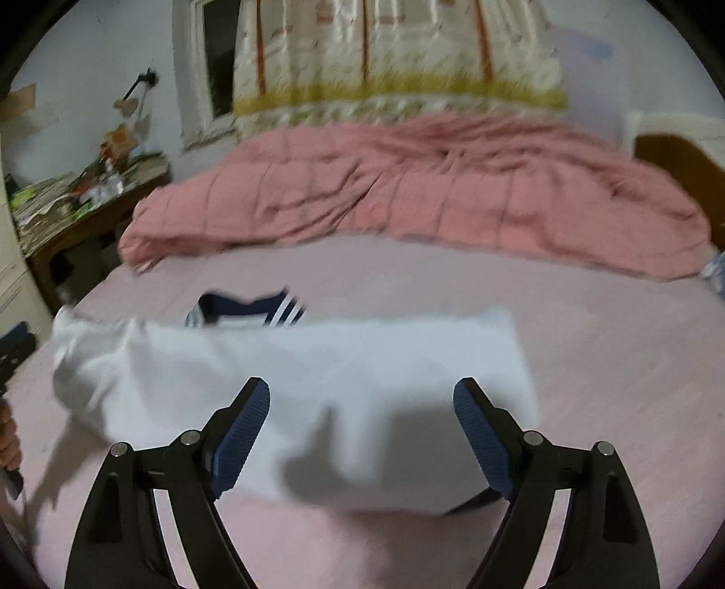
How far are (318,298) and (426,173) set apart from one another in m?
0.349

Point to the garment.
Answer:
(317,363)

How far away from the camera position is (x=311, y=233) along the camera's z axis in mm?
549

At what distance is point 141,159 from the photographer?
962mm

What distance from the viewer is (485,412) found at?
0.083 meters

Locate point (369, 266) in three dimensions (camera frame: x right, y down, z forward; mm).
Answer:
(14, -64, 449)

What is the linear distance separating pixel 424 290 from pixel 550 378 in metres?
0.206

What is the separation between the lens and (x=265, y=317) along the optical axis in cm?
35.0

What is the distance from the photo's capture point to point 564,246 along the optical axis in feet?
1.291

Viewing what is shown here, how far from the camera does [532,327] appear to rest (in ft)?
0.988

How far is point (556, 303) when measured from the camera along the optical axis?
1.071ft

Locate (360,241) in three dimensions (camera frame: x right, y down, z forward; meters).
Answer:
(-0.001, -0.125, 0.532)

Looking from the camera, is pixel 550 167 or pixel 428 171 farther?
pixel 428 171

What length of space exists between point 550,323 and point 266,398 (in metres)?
0.345

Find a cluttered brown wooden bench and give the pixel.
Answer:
[85,212]

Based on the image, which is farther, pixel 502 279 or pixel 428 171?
pixel 428 171

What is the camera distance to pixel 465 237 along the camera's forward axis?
18.06 inches

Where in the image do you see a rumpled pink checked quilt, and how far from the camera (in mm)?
(407, 195), 504 mm

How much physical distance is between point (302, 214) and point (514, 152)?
0.492m

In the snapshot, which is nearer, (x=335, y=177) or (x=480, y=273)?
(x=480, y=273)
